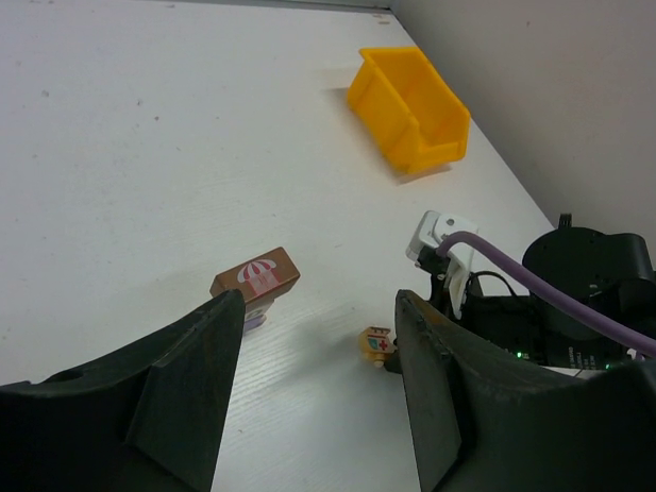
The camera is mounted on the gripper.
How far away from the viewer does the spot at (512, 191) sit in cm?
68.2
How far away from the viewer does the spot at (233, 390) sit in cm?
35.5
How far away from the viewer does the spot at (369, 341) sit in cm?
41.3
How far away from the viewer does the spot at (632, 298) sit in cm?
23.8
How far away from the viewer does the spot at (449, 119) sit in cm?
62.4
